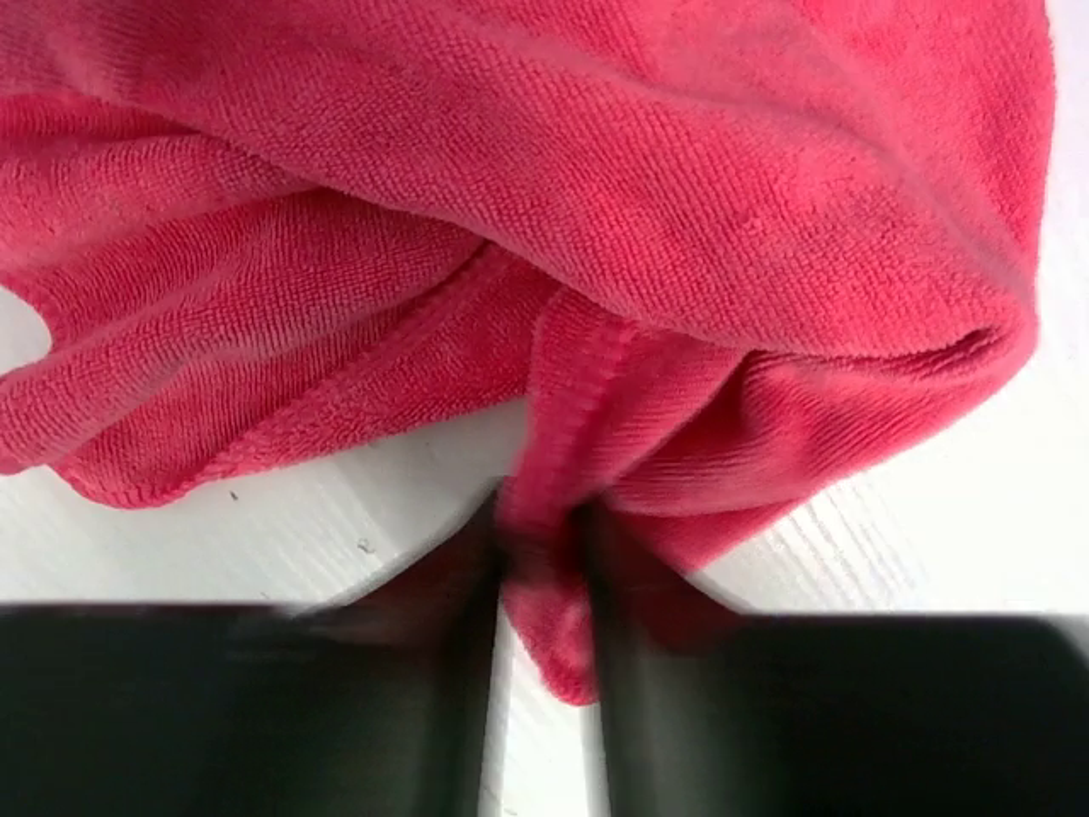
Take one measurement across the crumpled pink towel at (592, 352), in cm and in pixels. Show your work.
Physical span: about 19.4 cm
Edge pixels: (50, 352), (1031, 352)
Span in pixels = 1031 - 50 = 981 px
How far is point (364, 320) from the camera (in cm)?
13.8
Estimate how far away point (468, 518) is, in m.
0.118
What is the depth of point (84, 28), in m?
0.112
